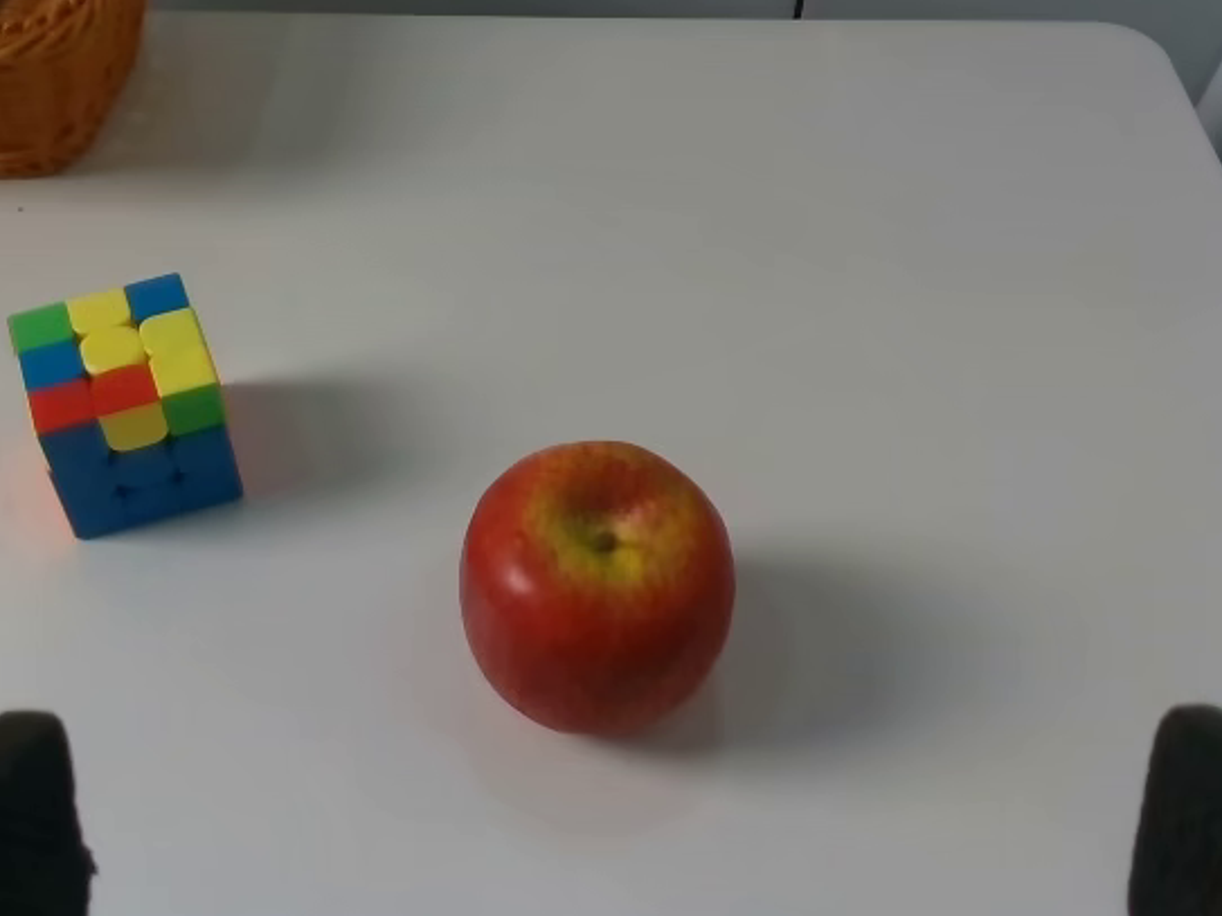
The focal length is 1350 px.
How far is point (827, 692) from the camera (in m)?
0.409
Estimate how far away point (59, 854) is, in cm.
11.3
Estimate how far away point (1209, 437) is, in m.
0.478
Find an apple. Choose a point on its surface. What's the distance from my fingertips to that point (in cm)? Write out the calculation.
Where the fingertips would meet: pixel (605, 757), depth ≈ 12.0 cm
Apple: pixel (595, 586), depth ≈ 35.0 cm
Forward = object depth - fingertip depth = 35.0 - 12.0 = 23.0 cm
Right of the fingertips ≈ 0.6 cm
Down from the fingertips ≈ 1.5 cm
Distance = √(forward² + right² + down²) = √(23.0² + 0.6² + 1.5²) = 23.1 cm
